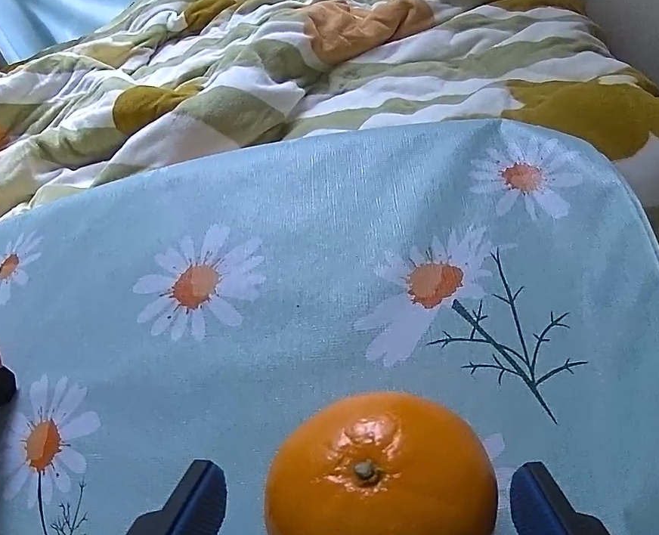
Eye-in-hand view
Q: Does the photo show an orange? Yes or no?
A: yes
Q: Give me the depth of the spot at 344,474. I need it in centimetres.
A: 9.0
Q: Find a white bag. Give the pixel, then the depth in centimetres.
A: no white bag in this image
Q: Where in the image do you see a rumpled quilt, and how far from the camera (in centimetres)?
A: 288,61, 62.5cm
